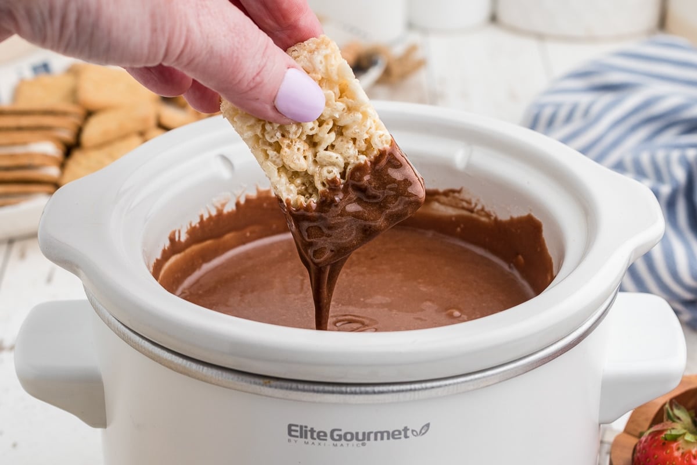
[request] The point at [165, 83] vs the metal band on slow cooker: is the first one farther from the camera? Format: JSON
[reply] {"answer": true}
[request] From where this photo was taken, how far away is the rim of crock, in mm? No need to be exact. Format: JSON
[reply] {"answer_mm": 405}
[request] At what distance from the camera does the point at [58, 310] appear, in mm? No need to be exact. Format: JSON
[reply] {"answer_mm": 502}
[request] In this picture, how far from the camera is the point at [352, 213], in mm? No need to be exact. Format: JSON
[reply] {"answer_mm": 471}
